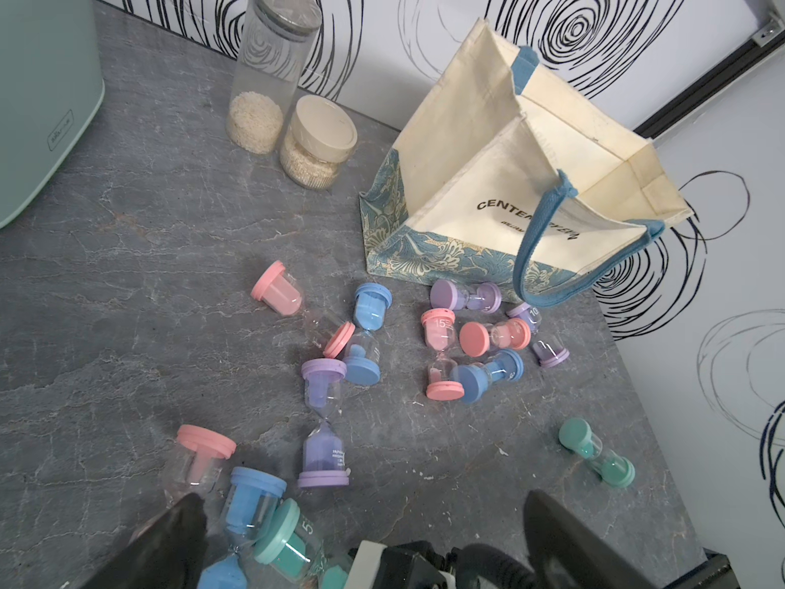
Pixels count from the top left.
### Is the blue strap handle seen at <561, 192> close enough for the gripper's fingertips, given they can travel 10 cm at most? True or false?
false

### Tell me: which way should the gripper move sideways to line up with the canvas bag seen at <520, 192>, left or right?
right

